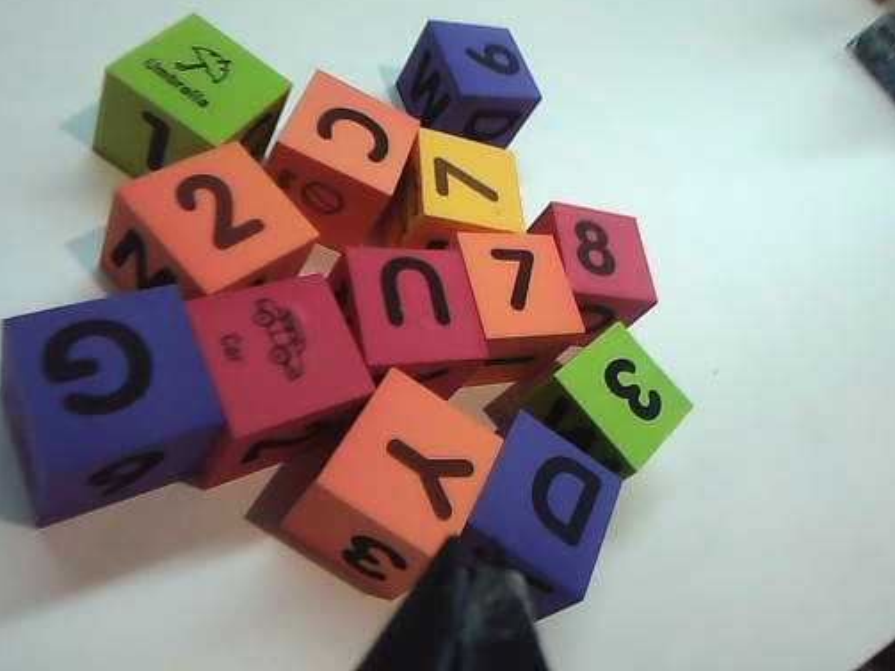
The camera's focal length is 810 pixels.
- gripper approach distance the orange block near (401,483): 13.2 centimetres
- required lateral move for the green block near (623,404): Right
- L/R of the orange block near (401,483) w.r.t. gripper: Left
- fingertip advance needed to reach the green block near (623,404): 19.7 centimetres
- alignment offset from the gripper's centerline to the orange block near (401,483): Left 4.1 centimetres and down 12.0 centimetres
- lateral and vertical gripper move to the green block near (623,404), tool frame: Right 3.8 centimetres and down 14.0 centimetres
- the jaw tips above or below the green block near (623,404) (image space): Below
